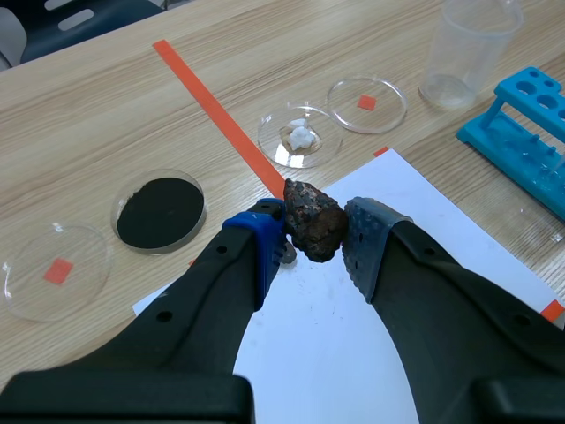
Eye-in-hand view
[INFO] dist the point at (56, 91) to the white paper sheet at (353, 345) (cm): 44.5
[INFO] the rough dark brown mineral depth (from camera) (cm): 13.5
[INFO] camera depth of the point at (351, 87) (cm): 42.1
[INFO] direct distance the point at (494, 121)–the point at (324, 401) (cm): 33.5
